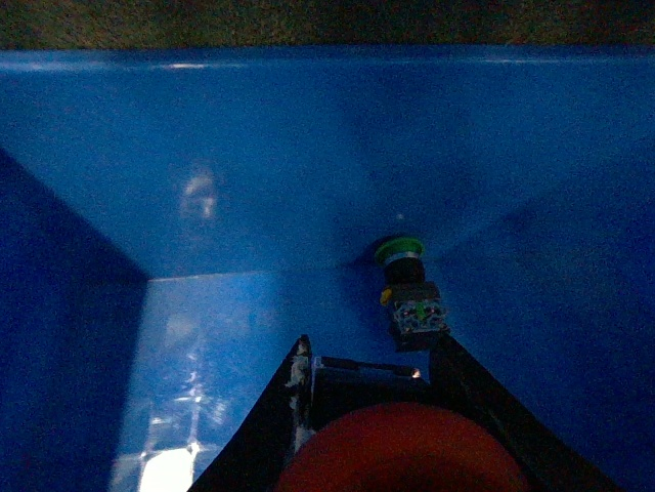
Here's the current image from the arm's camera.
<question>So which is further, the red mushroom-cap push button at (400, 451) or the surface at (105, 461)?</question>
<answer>the surface at (105, 461)</answer>
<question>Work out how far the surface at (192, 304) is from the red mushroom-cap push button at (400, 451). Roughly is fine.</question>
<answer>267 mm</answer>
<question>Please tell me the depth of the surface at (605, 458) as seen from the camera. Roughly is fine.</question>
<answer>260 mm</answer>
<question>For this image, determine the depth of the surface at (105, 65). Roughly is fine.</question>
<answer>172 mm</answer>
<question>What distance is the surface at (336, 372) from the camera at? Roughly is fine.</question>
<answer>93 mm</answer>
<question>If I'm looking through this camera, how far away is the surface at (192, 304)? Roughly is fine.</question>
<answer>301 mm</answer>
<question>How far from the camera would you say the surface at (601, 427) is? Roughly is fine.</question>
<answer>271 mm</answer>
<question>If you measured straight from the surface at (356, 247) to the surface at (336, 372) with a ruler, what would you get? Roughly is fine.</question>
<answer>206 mm</answer>
